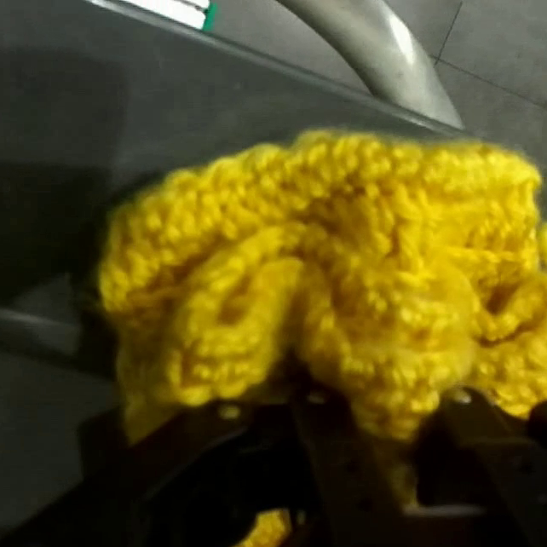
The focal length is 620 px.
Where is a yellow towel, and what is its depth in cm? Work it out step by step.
Pixel: (342, 252)
Opposite edges: (348, 398), (354, 134)
Size in pixels = sqrt((354 - 348)**2 + (398 - 134)**2) = 264 px
Physical size ~ 5.6 cm
Depth = focal length * physical size / size in pixels = 620 * 5.6 / 264 = 13.2 cm
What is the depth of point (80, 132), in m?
0.13
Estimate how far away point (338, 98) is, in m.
0.15
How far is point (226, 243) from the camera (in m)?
0.13
